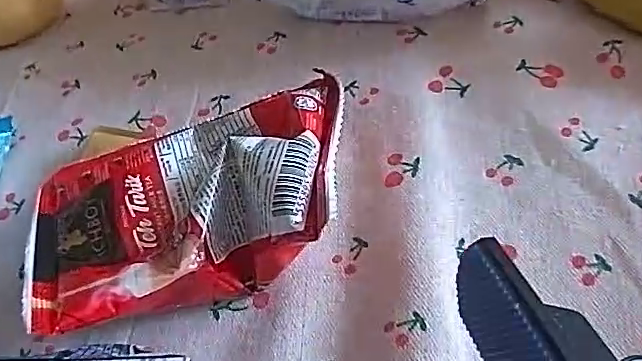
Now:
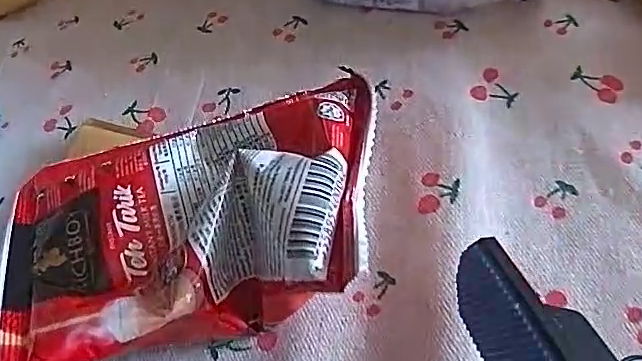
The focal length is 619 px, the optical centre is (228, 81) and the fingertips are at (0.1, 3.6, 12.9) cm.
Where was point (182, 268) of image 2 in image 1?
[186, 234]
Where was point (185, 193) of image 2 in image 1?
[186, 178]
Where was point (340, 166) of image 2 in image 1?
[313, 144]
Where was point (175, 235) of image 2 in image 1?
[179, 211]
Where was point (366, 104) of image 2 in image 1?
[336, 97]
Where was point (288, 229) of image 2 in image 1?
[272, 194]
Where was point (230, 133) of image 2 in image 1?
[222, 127]
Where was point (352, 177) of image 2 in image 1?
[324, 153]
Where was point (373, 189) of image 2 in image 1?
[346, 169]
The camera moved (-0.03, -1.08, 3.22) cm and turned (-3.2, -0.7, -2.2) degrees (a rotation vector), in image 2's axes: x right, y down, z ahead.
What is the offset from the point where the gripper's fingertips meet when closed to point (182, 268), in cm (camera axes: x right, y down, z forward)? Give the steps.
Match in image 1: (186, 234)
Lens distortion: small
With the camera's turn undone = (186, 234) rotated by (3.2, 0.7, 2.2) degrees = (189, 196)
Shift in y = 196 - 268 = -72 px
Pixels from centre = 196 - 81 = 115 px
Depth = (focal length * move down - pixels from centre * move ahead) / shift = (619 * (-1.08) - 115 * 3.22) / (-72) = (-668.52 - 370.3) / (-72) = -1038.82 / (-72) = 14.4 cm
Right of the camera ≈ -1.1 cm
Down from the camera ≈ 4.5 cm
Offset = (right, down, depth) - fingertips = (-1.1, 4.5, 14.4) - (0.1, 3.6, 12.9) = (-1.2, 0.9, 1.5) cm
Is that point where the fingertips would close? maybe
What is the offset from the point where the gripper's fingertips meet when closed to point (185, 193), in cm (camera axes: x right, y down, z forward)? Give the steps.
Match in image 1: (186, 178)
Lens distortion: small
With the camera's turn undone = (186, 178) rotated by (3.2, 0.7, 2.2) degrees = (191, 141)
Shift in y = 141 - 193 = -52 px
Pixels from centre = 141 - 81 = 60 px
Depth = (focal length * move down - pixels from centre * move ahead) / shift = (619 * (-1.08) - 60 * 3.22) / (-52) = (-668.52 - 193.2) / (-52) = -861.72 / (-52) = 16.6 cm
Right of the camera = (x - centre x) * depth / focal length = (185 - 228) * 16.6 / 619 = -1.2 cm
Down from the camera = (y - centre y) * depth / focal length = (193 - 81) * 16.6 / 619 = 3.0 cm
Offset = (right, down, depth) - fingertips = (-1.2, 3.0, 16.6) - (0.1, 3.6, 12.9) = (-1.3, -0.6, 3.7) cm
Is that point where the fingertips would close? no
